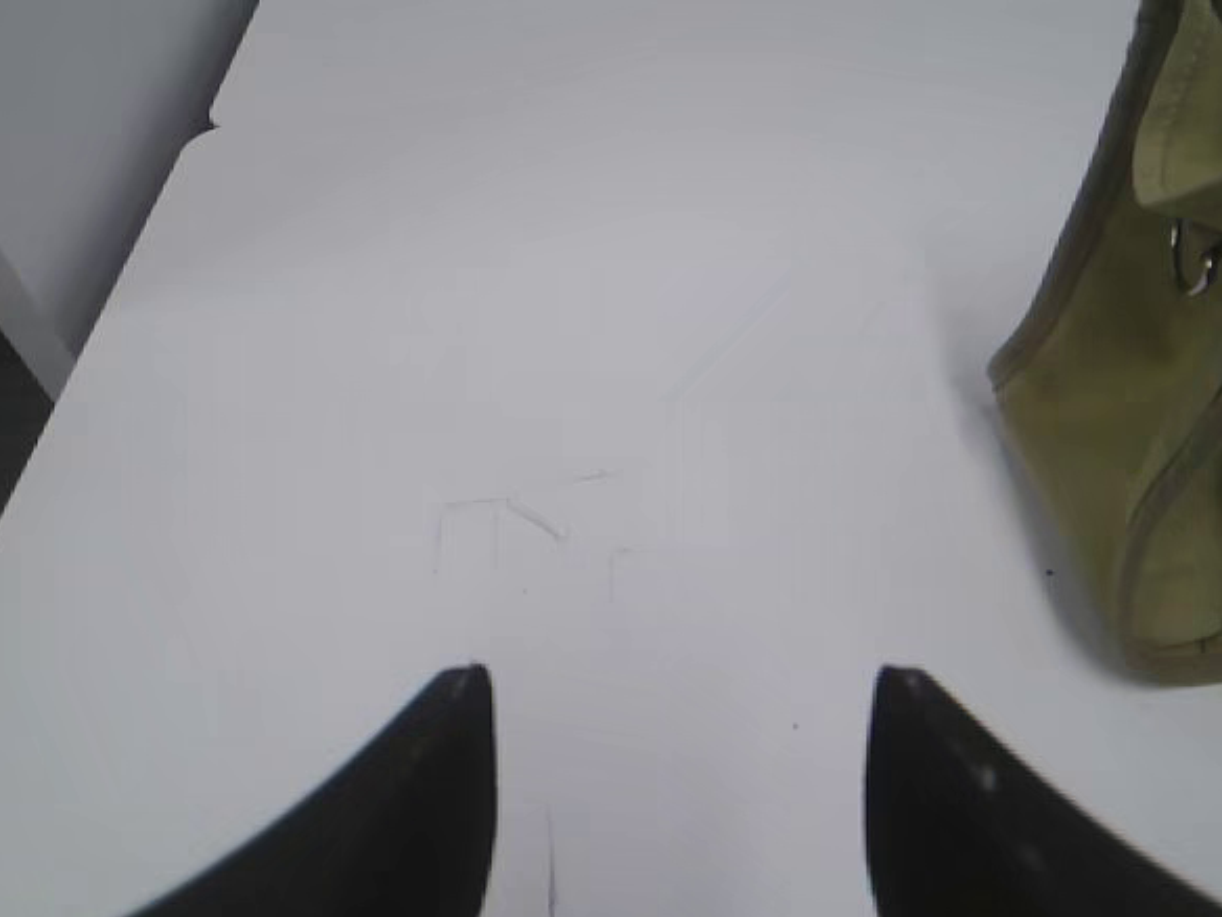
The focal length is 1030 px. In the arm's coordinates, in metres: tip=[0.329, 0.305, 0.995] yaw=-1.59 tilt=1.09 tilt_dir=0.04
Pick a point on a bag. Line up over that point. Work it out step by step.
Bag: pixel (1181, 400)
Going straight down, the gripper lands: below the image
Offset right in the image: about 0.147 m
Offset up in the image: about 0.179 m
Image right, in the arm's axes = (cos(yaw), sin(yaw)) = (cos(-1.59), sin(-1.59)) = (-0.019, -1.000)
Image up, in the arm's axes = (-sin(yaw), cos(yaw)) = (1.000, -0.019)
Move = offset right * image right + offset up * image up = 0.147 * (-0.019, -1.000) + 0.179 * (1.000, -0.019) = (0.176, -0.150) m
Target = tip + move = (0.329, 0.305) + (0.176, -0.150) = (0.505, 0.155) m
Distance to move = sqrt(0.176^2 + (-0.150)^2) = 0.231 m
Lined up before moving (within 0.02 m)? 0.231 >= 0.02, so no
